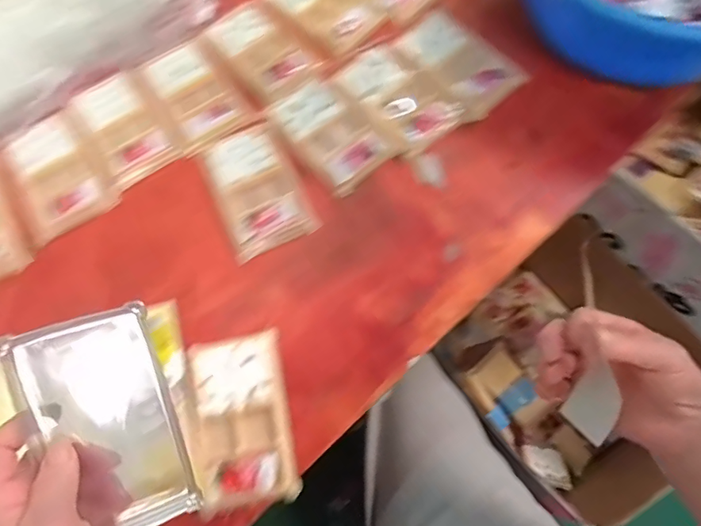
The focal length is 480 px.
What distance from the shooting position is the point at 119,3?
54.9 centimetres

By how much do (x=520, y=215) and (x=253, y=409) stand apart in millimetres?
310

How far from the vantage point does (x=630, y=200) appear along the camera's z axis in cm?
61.7

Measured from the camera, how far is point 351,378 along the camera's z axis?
1.386 feet

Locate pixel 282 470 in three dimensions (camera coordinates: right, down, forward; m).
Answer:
(-0.056, 0.171, 0.393)

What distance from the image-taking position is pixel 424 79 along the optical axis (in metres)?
0.52

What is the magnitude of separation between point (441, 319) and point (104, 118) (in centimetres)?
41.6

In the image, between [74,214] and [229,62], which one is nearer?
[74,214]

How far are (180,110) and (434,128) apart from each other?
0.28 m

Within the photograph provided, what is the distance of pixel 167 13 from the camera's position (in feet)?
1.83

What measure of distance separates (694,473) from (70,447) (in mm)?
415

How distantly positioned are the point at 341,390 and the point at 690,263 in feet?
1.62

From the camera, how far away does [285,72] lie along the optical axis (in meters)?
0.54

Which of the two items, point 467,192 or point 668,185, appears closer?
point 467,192

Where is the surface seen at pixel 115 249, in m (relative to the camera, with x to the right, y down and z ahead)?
(-0.231, -0.014, 0.472)

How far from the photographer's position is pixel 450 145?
497mm

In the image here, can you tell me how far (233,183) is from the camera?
490mm

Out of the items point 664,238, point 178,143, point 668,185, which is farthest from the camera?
point 668,185

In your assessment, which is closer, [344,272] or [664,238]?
[344,272]

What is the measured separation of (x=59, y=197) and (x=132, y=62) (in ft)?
0.57

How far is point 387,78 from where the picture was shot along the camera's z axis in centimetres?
51.4

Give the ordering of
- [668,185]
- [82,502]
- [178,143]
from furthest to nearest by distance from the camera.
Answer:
[668,185], [178,143], [82,502]

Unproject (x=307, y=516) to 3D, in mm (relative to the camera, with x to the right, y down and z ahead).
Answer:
(-88, 518, 981)
